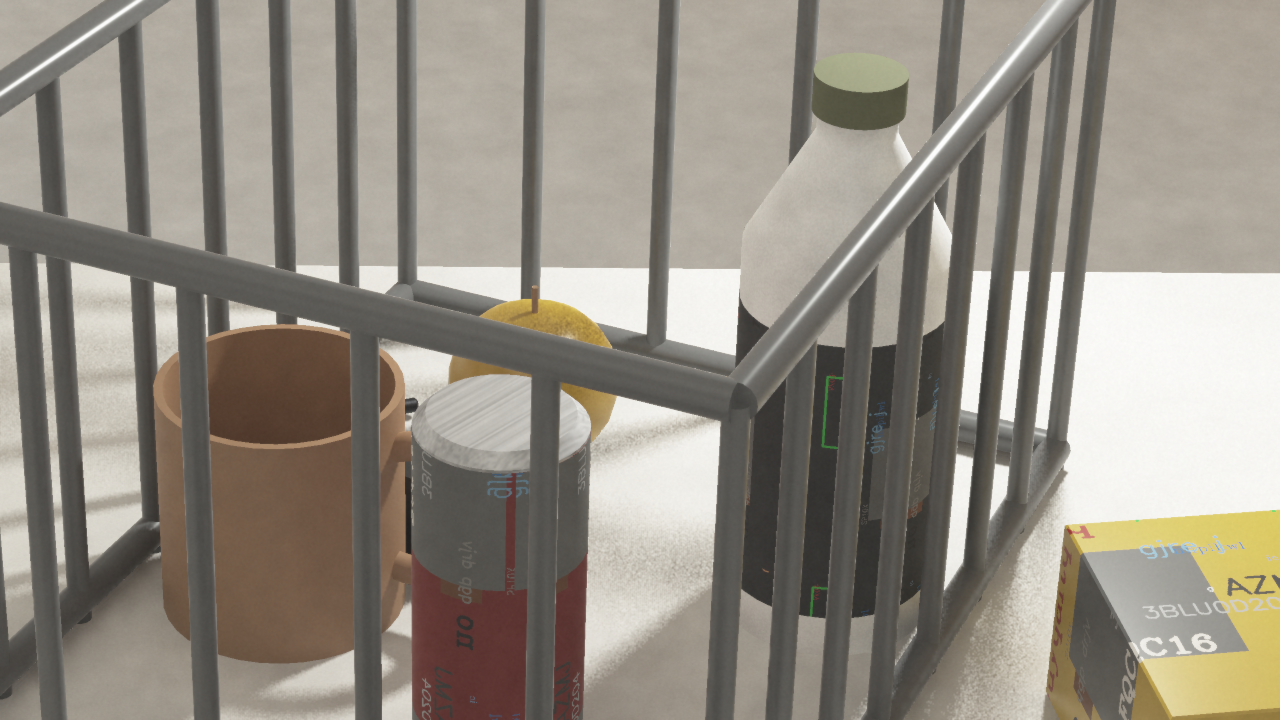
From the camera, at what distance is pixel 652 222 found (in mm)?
1227

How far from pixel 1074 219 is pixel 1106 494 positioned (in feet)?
0.349

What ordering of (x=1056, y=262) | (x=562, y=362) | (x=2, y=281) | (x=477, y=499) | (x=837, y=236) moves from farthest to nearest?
(x=1056, y=262) > (x=2, y=281) > (x=837, y=236) > (x=477, y=499) > (x=562, y=362)

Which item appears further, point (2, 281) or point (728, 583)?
point (2, 281)

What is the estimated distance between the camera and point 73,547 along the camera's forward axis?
1.082 m

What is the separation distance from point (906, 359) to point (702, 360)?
0.273 metres

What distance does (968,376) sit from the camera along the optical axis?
1.263 metres

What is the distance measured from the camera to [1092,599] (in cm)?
102.3

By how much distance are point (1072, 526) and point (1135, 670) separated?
0.073m

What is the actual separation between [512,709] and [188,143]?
1.952 m

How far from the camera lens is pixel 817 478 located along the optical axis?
1062 mm

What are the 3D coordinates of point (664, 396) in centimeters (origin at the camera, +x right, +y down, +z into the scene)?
(0.6, 0.9, 83.5)

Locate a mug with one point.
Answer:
(281, 492)

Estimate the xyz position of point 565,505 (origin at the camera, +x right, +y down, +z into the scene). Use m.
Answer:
(-0.022, 0.043, 0.959)

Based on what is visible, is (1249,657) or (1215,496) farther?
(1215,496)

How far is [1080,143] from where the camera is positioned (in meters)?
1.140

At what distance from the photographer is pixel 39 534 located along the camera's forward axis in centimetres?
94.9

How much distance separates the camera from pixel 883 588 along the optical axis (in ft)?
3.337
